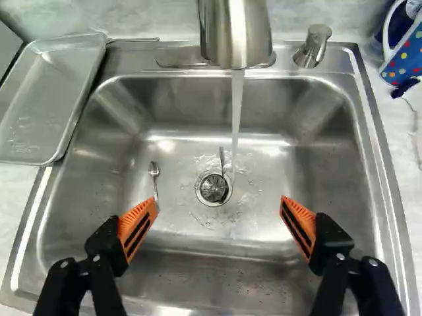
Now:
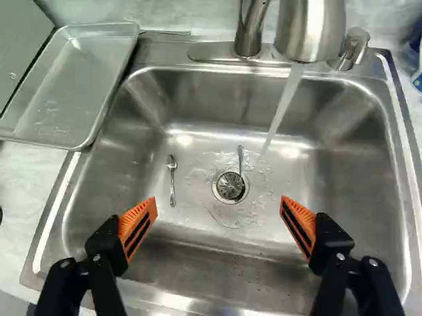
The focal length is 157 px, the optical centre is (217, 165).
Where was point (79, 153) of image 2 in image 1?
[50, 168]
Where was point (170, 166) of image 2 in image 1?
[152, 173]
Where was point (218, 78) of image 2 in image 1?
[189, 83]
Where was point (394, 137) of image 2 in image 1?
[362, 130]
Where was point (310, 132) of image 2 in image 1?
[286, 130]
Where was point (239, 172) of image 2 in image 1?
[222, 174]
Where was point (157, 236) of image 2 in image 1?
[144, 245]
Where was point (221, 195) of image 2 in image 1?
[206, 198]
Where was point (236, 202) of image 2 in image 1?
[220, 204]
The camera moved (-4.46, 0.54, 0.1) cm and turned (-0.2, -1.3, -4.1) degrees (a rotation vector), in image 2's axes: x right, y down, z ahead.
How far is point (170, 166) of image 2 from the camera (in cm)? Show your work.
Match in image 1: (152, 173)
Lens distortion: small
Without the rotation = (152, 173) rotated by (0.2, 1.3, 4.1) degrees = (156, 168)
Disparity in x = 156 − 170 = -14 px
Pixels from centre = 156 − 217 = -61 px
Depth = (focal length × move right − pixels from centre × move ahead) ÷ disparity = (157 × (-4.46) − (-61) × 0.1) ÷ (-14) = (-700.22 − (-6.1)) ÷ (-14) = -694.12 ÷ (-14) = 49.6 cm
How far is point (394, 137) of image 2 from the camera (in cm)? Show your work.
Match in image 1: (362, 130)
Lens distortion: too large to triangulate
Depth ≈ 26.8 cm
